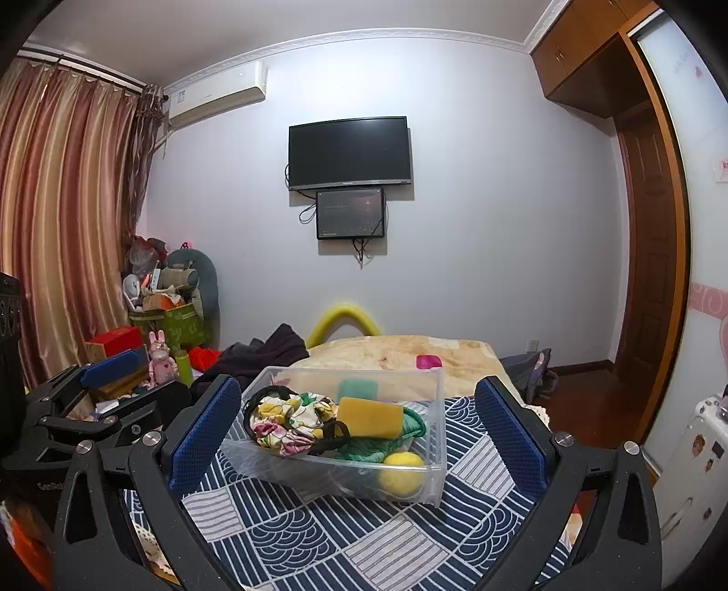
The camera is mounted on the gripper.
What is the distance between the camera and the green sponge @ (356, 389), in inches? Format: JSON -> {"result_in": 14.8}
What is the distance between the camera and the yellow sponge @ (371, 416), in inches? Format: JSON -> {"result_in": 10.1}
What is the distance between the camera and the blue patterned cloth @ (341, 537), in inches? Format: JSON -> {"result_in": 7.8}
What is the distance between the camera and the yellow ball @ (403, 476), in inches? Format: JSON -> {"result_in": 8.3}
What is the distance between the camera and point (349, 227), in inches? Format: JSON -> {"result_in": 60.9}
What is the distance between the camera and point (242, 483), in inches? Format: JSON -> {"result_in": 10.4}
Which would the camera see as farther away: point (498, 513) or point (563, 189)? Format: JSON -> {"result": "point (563, 189)"}
